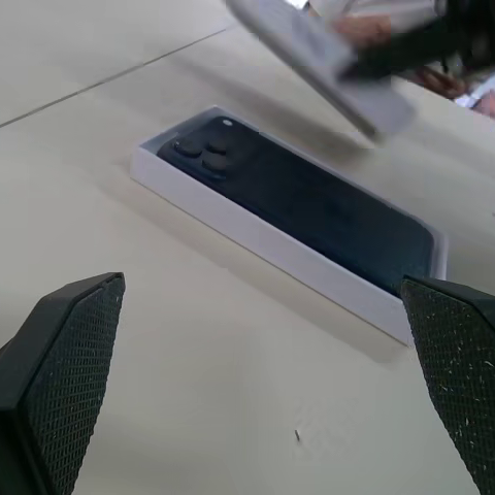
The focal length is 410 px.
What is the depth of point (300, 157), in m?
0.251
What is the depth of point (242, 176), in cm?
21.4
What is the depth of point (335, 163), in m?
0.316
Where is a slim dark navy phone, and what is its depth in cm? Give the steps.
Position in the image: (319, 208)
Endpoints: (184, 134), (430, 272)
Size in the image = sqrt((430 - 184)^2 + (272 - 134)^2) = 282 px
True size: about 15.0 cm
Depth = focal length * true size / size in the image = 410 * 15.0 / 282 = 21.8 cm
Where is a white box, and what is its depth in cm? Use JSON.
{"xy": [362, 298], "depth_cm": 19.1}
